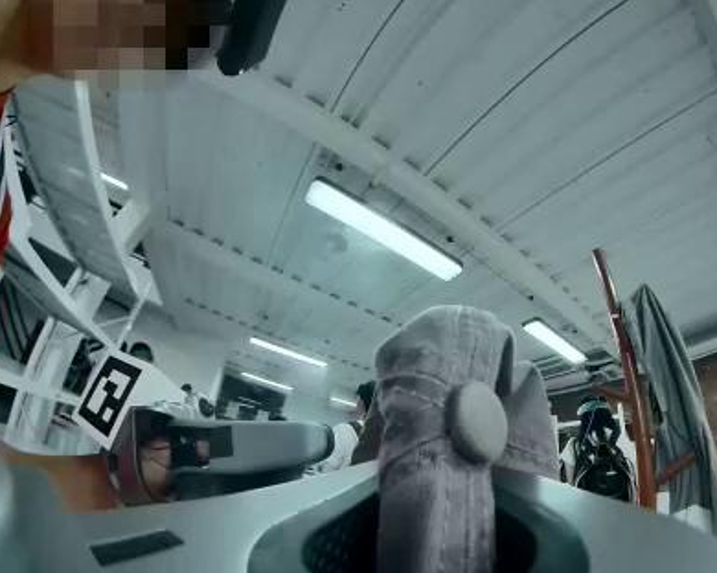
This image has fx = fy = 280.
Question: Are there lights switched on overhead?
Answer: Yes, several are lit.

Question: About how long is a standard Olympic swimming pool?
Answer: An Olympic swimming pool is 50 metres long.

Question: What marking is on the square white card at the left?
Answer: It has a black-and-white blocky pattern, like a square printed marker.

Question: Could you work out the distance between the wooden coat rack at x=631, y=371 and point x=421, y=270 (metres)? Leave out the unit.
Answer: 2.25

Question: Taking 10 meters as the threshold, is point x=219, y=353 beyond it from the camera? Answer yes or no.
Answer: no

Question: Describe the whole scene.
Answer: The view looks up from a low angle inside a large room with a pale, ribbed ceiling and long lights. A greyish cap-like fabric item with a round button is close to the camera, in front of a light-coloured gripper part. A wooden stand with dark cloth is on the right, and a person's blurred face is at the top left.

